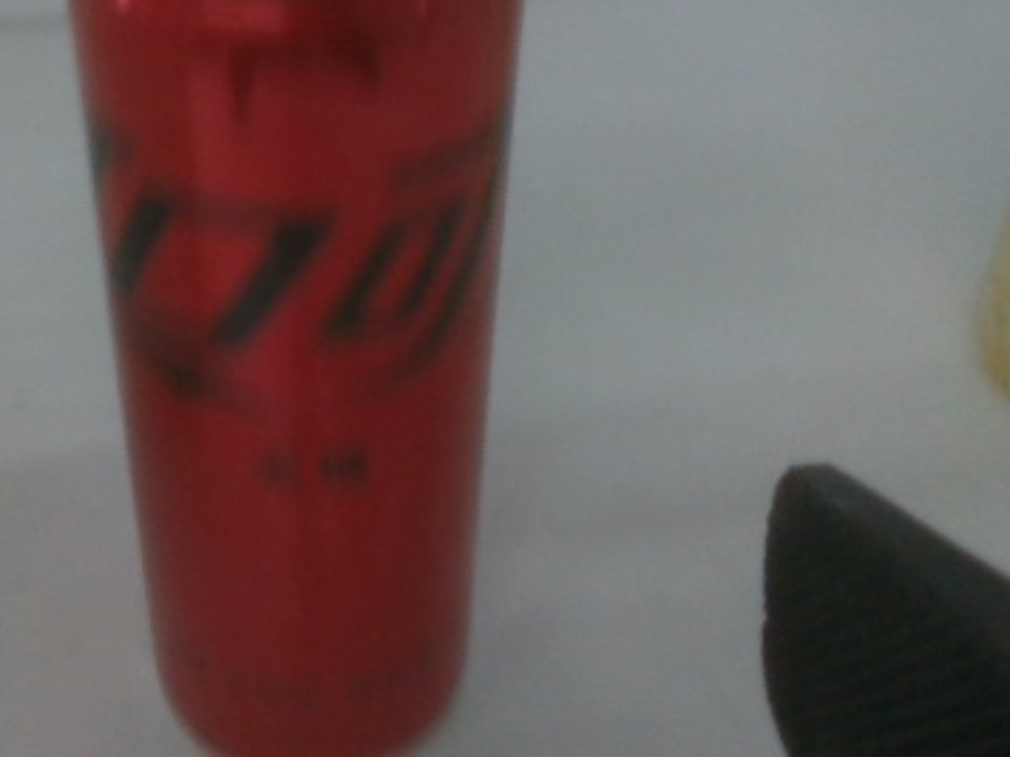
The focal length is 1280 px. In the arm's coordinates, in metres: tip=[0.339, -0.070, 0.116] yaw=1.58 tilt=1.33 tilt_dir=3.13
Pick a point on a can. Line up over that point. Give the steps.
Can: at (293, 248)
Spot straight below the gripper: below the image
Offset right in the image ≈ -0.009 m
Offset up in the image ≈ 0.040 m
Image right, in the arm's axes = (cos(yaw), sin(yaw)) = (cos(1.58), sin(1.58)) = (-0.009, 1.000)
Image up, in the arm's axes = (-sin(yaw), cos(yaw)) = (-1.000, -0.009)
Move = offset right × image right + offset up × image up = -0.009 × (-0.009, 1.000) + 0.040 × (-1.000, -0.009) = (-0.040, -0.009) m
New position = tip + move = (0.339, -0.070) + (-0.040, -0.009) = (0.299, -0.079) m
Distance to move = √((-0.040)² + (-0.009)²) = 0.041 m
Lined up to begin with (within 0.02 m)? 0.041 ≥ 0.02, so no
